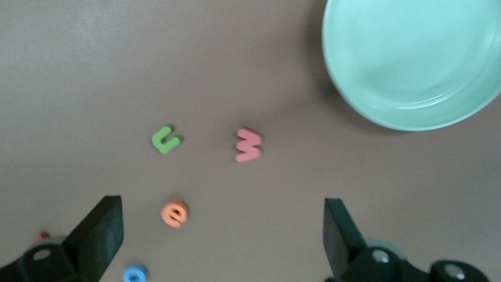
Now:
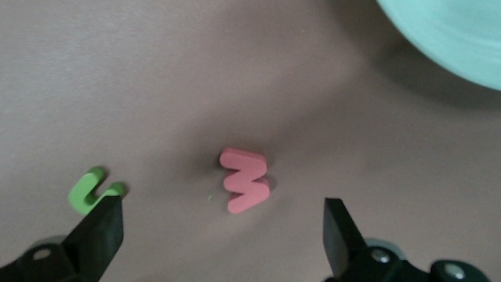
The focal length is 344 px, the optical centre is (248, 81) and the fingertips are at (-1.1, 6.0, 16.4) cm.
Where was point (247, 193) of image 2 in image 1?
[248, 152]
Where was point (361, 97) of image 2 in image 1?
[313, 111]
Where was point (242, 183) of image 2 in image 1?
[246, 146]
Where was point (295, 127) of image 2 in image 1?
[279, 122]
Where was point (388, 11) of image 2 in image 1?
[331, 72]
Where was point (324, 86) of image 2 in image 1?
[295, 101]
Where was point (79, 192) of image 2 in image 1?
[158, 136]
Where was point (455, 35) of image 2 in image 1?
[363, 91]
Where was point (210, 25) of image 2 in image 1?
[241, 54]
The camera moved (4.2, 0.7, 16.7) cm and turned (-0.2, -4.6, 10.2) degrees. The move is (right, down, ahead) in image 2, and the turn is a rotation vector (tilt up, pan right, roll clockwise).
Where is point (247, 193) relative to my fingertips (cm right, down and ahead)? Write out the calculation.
In image 1: (248, 152)
Lens distortion: small
Without the rotation = (248, 152) rotated by (0.2, 4.6, -10.2) degrees = (288, 147)
Parallax in y = 147 − 193 = -46 px
Pixels from centre = 147 − 81 = 66 px
Depth = (focal length × move down − pixels from centre × move ahead) / parallax = (344 × 0.7 − 66 × 16.7) / (-46) = (240.8 − 1102.2) / (-46) = -861.4 / (-46) = 18.7 cm
Right of the camera = (x − centre x) × depth / focal length = (247 − 248) × 18.7 / 344 = -0.1 cm
Down from the camera = (y − centre y) × depth / focal length = (193 − 81) × 18.7 / 344 = 6.1 cm
Offset = (right, down, depth) − fingertips = (-0.1, 6.1, 18.7) − (-1.1, 6.0, 16.4) = (1.0, 0.1, 2.3) cm
Is that point where the fingertips would close? no
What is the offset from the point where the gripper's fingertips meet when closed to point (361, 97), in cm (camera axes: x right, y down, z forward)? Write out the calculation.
In image 1: (313, 111)
Lens distortion: small, but the point shifts too little to triangulate reliably
Depth ≈ 18.3 cm
Right of the camera = (x − centre x) × depth / focal length = (361 − 248) × 18.3 / 344 = 6.0 cm
Down from the camera = (y − centre y) × depth / focal length = (97 − 81) × 18.3 / 344 = 0.9 cm
Offset = (right, down, depth) − fingertips = (6.0, 0.9, 18.3) − (-1.1, 6.0, 16.4) = (7.1, -5.1, 1.9) cm
Is that point where the fingertips would close? no
